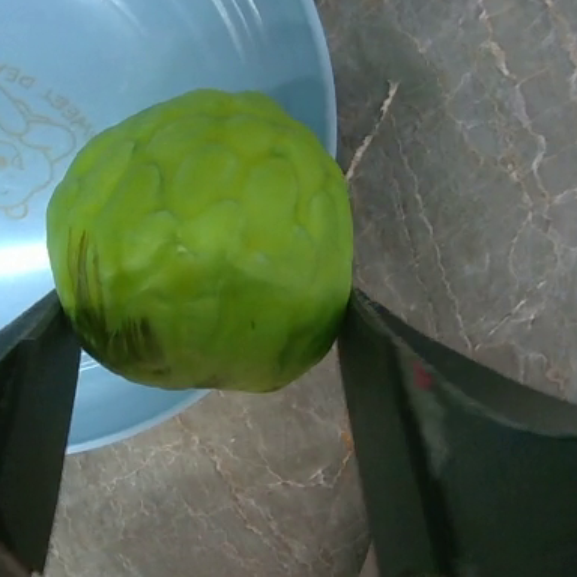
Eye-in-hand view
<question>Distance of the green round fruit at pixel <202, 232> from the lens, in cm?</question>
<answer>11.2 cm</answer>
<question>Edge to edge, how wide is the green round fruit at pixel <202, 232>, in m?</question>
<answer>0.067 m</answer>
